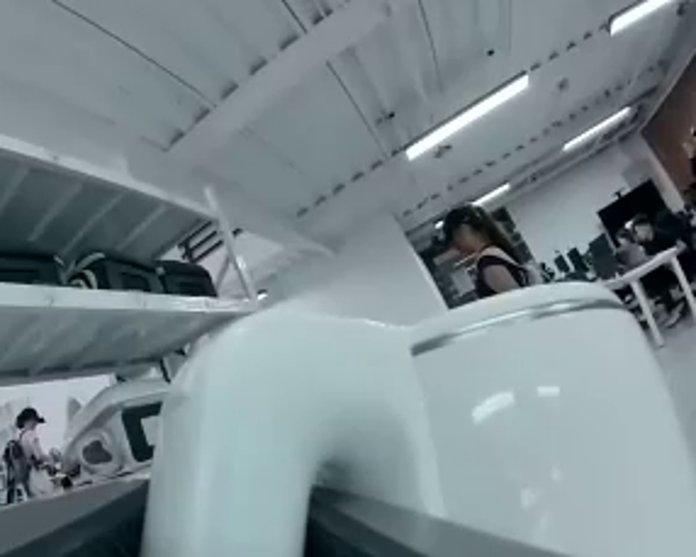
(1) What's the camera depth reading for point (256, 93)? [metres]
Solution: 2.14
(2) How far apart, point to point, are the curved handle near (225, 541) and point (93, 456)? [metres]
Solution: 1.01
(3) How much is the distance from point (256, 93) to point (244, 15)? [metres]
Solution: 0.49
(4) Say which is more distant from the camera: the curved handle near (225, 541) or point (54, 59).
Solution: point (54, 59)
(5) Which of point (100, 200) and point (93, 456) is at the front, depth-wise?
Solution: point (93, 456)
